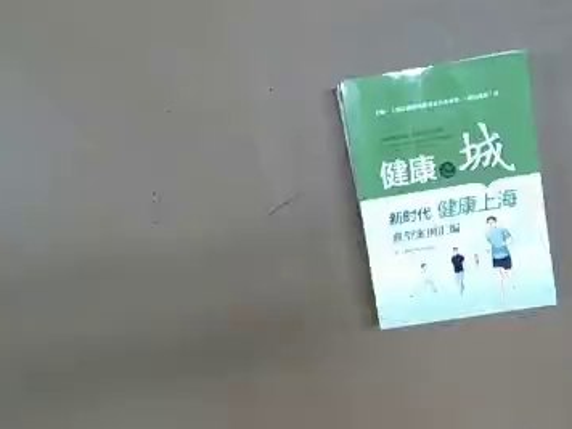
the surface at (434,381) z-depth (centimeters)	64
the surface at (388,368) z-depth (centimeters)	64
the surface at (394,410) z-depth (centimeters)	64
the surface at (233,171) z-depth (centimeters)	63
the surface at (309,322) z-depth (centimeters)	64
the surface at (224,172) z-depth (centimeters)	64
